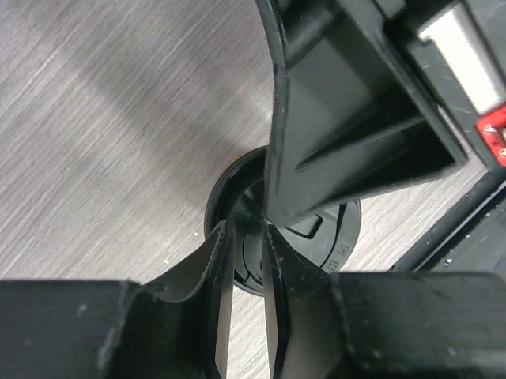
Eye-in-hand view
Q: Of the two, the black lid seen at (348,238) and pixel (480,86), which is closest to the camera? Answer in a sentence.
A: From the camera's viewpoint, the closer of the black lid seen at (348,238) and pixel (480,86) is pixel (480,86).
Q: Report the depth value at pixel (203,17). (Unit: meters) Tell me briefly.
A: The range from the camera to pixel (203,17) is 0.217 meters.
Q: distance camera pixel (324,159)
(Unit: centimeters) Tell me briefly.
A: Looking through the camera, pixel (324,159) is about 11.3 centimeters away.
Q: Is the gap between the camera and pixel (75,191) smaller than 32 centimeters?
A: yep
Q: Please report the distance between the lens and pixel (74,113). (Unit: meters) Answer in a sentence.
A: Relative to the camera, pixel (74,113) sits at a depth of 0.215 meters.
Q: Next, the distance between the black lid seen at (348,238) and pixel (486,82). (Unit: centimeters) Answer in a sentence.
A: Going straight from the black lid seen at (348,238) to pixel (486,82) covers 11.6 centimeters.
